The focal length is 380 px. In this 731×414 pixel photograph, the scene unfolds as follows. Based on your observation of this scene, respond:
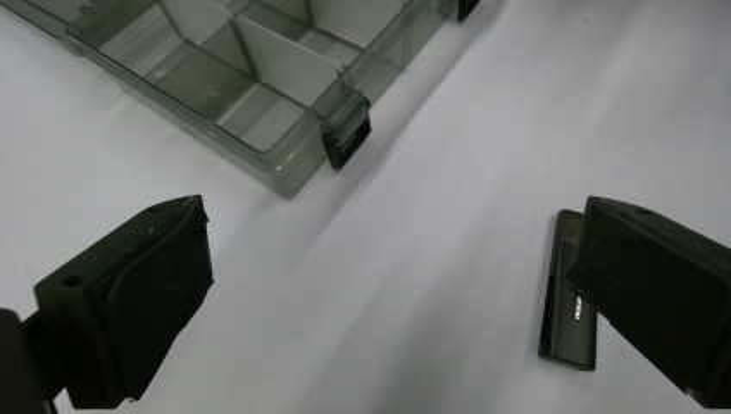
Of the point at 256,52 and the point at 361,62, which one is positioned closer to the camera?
the point at 361,62

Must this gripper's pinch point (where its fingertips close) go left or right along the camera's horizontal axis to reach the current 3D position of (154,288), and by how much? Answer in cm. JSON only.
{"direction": "left", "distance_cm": 4.9}

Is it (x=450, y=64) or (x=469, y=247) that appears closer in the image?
(x=469, y=247)

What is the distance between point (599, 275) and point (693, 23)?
215 mm

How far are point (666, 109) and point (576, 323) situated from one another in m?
0.126

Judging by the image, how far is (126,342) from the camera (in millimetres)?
62

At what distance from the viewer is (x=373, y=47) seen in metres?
0.155

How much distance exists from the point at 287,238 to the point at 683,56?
22.7 cm

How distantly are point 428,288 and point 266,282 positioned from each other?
6.8 centimetres

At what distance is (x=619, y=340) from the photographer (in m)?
0.141

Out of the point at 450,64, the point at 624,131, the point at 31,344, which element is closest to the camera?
the point at 31,344

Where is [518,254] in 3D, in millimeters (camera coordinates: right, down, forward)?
(64, 20, 157)

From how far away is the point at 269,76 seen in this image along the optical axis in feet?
0.634

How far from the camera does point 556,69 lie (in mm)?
199

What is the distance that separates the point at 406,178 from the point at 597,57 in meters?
0.128

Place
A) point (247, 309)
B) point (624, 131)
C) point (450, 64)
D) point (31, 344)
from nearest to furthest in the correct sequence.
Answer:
point (31, 344) → point (247, 309) → point (624, 131) → point (450, 64)

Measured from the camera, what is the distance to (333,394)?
0.139 metres

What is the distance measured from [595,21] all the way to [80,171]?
29.1 cm

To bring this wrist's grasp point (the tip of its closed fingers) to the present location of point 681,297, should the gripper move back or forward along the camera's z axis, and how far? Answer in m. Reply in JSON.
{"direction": "back", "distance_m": 0.046}

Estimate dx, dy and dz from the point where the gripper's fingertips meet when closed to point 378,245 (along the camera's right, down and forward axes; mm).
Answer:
(-4, 15, 51)

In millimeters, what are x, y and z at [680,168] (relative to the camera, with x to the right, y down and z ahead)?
(144, -18, 170)

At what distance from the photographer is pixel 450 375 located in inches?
5.49

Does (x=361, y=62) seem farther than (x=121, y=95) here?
No

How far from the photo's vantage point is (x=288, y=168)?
0.151 metres

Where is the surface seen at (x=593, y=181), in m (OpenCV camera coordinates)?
(0.104, -0.011, 0.170)

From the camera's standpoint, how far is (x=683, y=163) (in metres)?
0.171

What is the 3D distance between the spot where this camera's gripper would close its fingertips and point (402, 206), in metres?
0.059
